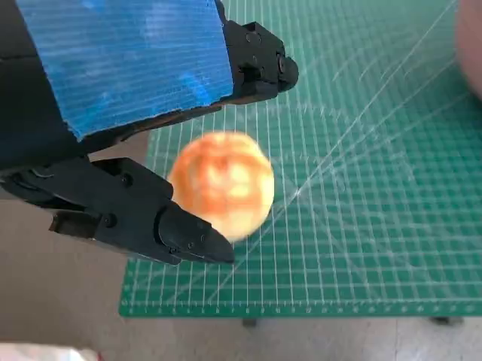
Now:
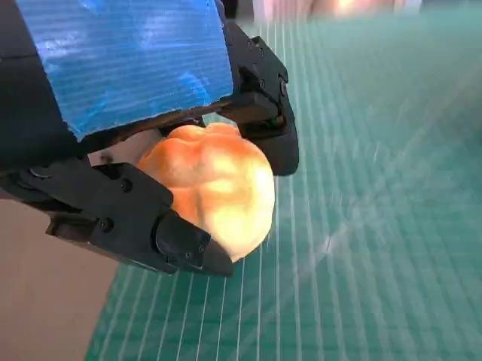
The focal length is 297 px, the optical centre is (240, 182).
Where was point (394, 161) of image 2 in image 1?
[354, 117]
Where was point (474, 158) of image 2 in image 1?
[419, 113]
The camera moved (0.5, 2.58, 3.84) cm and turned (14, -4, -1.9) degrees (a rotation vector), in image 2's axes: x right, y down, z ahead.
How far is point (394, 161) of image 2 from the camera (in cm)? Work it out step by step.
Match in image 1: (354, 117)
Lens distortion: small
Without the rotation = (354, 117) rotated by (-14, 4, 1.9) degrees = (377, 194)
Parallax in y = 194 - 161 = 33 px
Pixels from centre = 194 - 182 = 12 px
Depth = (focal length * move down - pixels from centre * move ahead) / parallax = (297 * 2.58 - 12 * 3.84) / 33 = (766.26 - 46.08) / 33 = 720.18 / 33 = 21.8 cm
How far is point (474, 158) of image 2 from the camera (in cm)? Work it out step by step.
Match in image 1: (419, 113)
Lens distortion: small
Without the rotation = (419, 113) rotated by (-14, 4, 1.9) degrees = (445, 192)
Parallax in y = 192 - 158 = 34 px
Pixels from centre = 192 - 182 = 10 px
Depth = (focal length * move down - pixels from centre * move ahead) / parallax = (297 * 2.58 - 10 * 3.84) / 34 = (766.26 - 38.4) / 34 = 727.86 / 34 = 21.4 cm
